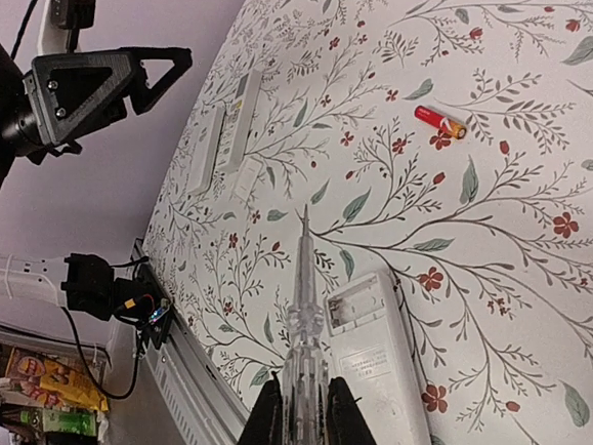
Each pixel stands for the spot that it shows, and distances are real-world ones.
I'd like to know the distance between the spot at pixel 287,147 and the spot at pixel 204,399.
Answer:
0.300 m
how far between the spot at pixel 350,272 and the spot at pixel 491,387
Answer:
0.130 m
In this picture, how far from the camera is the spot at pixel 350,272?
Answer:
0.255 m
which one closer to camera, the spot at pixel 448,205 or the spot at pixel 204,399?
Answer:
The spot at pixel 448,205
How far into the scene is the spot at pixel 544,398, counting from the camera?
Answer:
0.132 m
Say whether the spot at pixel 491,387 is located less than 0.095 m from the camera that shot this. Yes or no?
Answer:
No
